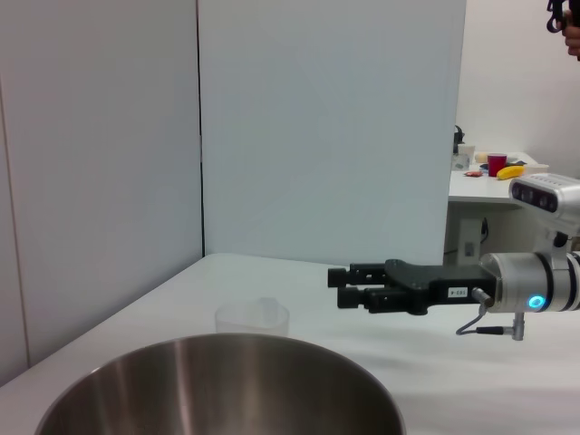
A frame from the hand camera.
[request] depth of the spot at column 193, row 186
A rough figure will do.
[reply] I'd estimate 90 cm.
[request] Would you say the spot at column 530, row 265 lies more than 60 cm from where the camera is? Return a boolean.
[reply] false
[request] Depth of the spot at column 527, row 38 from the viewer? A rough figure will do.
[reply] The camera is 232 cm from the spot at column 527, row 38.
